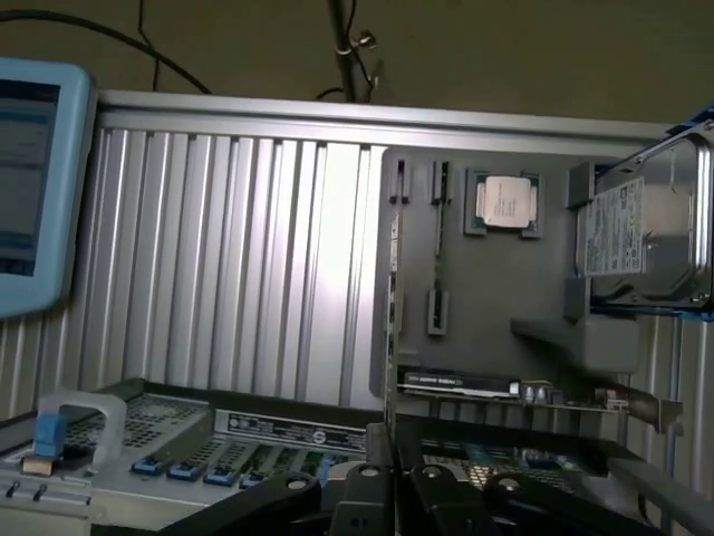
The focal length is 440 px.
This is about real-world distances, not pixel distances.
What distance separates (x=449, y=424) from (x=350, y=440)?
8.3 cm

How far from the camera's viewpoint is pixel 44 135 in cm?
37.2

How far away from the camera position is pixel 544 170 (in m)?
0.378

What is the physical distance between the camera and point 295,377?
382 mm

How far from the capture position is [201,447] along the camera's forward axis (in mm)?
325

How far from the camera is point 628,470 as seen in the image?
0.295m

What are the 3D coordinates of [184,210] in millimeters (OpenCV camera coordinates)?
(-158, -58, 404)

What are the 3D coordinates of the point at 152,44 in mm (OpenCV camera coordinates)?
(-604, -678, 1288)

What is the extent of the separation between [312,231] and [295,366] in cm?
12.0

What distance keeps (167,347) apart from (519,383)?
29.5 cm

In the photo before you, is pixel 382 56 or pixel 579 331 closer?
pixel 579 331

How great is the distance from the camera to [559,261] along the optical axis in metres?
0.373

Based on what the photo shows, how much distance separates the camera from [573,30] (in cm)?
125.0

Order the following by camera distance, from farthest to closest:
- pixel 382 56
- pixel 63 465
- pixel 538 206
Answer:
pixel 382 56 > pixel 538 206 > pixel 63 465

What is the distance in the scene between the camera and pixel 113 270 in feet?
1.304

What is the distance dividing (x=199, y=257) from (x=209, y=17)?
1192 millimetres

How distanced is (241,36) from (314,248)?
114.7 cm

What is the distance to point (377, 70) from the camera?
1262mm

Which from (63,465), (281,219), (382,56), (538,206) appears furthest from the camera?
(382,56)

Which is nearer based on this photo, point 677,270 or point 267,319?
point 677,270

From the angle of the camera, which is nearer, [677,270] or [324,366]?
[677,270]

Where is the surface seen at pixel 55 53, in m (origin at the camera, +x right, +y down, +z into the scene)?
(-0.902, -0.659, 1.301)

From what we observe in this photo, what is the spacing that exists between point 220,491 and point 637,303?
277mm
